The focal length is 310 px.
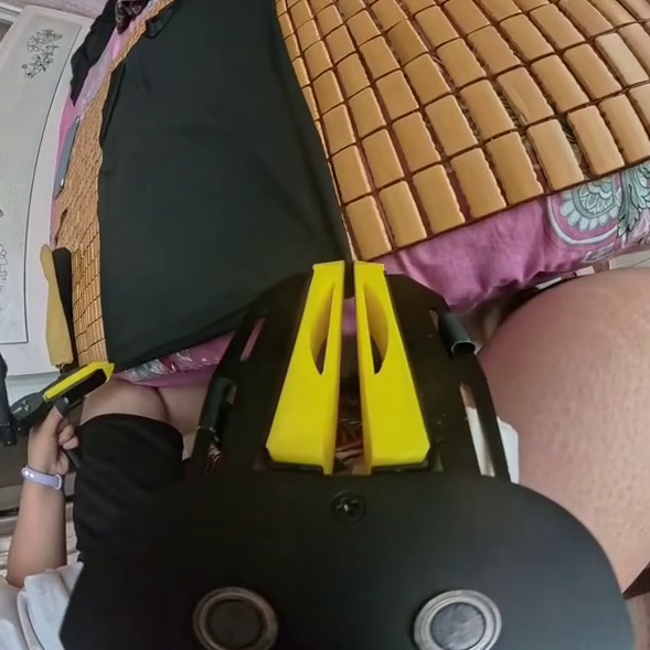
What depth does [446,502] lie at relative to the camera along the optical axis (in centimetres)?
4.9

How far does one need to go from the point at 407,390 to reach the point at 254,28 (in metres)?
0.379

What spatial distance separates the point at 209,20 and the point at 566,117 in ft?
1.539

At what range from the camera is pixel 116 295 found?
418mm

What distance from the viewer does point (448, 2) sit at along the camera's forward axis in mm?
123

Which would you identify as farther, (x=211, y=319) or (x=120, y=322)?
(x=120, y=322)

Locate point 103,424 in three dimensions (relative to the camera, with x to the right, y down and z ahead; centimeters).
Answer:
(-36.9, 18.0, 44.0)

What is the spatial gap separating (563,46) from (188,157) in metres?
0.355

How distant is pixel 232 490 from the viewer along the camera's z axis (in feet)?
0.177

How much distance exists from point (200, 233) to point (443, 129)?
0.777 ft

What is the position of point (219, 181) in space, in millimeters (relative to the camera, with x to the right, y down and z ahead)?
(-103, -131, 262)

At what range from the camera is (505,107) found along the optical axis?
12.6 cm

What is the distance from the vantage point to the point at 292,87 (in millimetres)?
205

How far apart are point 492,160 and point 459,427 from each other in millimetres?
146

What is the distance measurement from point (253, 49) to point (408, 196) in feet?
0.814

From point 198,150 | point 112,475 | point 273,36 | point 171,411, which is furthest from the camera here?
point 171,411

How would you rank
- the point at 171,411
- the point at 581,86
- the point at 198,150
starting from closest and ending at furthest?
the point at 581,86 → the point at 198,150 → the point at 171,411

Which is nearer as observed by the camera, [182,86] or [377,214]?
[377,214]

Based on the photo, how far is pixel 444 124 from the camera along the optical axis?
145 mm

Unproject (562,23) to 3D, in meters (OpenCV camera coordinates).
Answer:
(0.143, -0.174, 0.088)

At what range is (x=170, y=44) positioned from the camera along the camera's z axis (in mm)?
337

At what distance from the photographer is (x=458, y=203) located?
0.151m

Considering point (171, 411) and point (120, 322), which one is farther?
point (171, 411)
